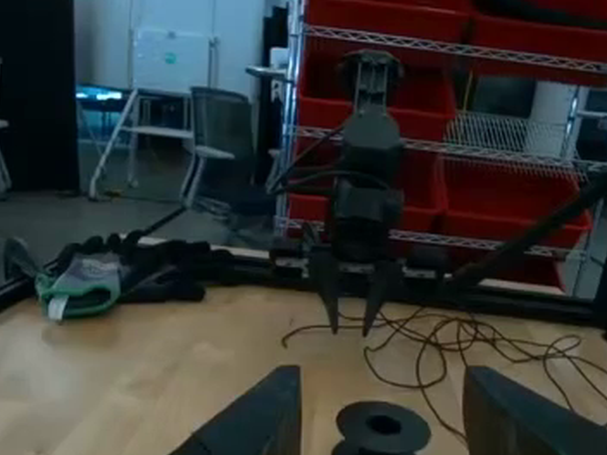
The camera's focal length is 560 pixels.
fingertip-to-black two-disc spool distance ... 30.3 centimeters
